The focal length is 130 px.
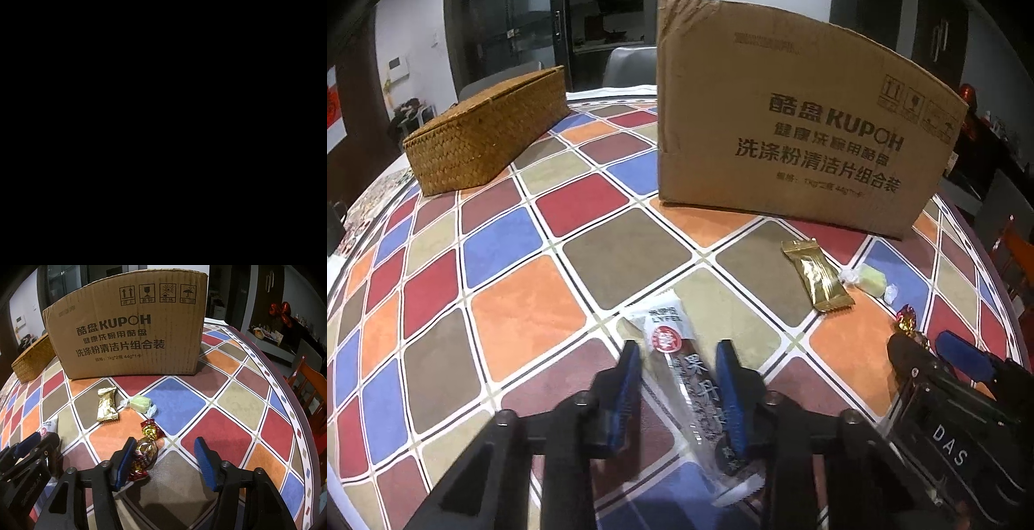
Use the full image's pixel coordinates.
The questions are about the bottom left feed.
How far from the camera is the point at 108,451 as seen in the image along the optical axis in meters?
0.12

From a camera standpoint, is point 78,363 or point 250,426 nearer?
point 250,426

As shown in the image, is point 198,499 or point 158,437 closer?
point 198,499

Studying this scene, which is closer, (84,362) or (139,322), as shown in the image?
(139,322)

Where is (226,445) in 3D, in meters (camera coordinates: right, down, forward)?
(0.067, 0.044, 0.121)

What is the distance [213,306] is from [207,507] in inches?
146.78

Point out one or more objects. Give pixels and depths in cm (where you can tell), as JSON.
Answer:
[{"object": "red-gold foil candy", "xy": [146, 448], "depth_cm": 10.3}, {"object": "wooden chair", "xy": [314, 374]}, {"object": "gold wrapped snack", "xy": [107, 404], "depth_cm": 14.5}, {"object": "pale green candy", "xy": [140, 404], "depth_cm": 14.4}, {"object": "cardboard box", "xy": [131, 326], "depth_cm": 12.3}, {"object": "woven straw box", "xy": [33, 360]}]

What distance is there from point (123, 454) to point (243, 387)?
19.4 centimetres

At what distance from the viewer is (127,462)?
3.44 inches

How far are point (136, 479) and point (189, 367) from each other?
0.15 meters

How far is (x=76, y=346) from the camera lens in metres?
0.14

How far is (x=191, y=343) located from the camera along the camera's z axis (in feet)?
0.47

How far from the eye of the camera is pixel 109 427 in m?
0.14

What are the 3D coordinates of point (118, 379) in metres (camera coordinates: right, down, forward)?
(-0.074, -0.041, 0.187)

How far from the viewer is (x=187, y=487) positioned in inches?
3.82

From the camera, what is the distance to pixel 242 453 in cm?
11.4

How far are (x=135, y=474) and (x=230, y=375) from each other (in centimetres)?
20.4

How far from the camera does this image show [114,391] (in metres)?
0.16
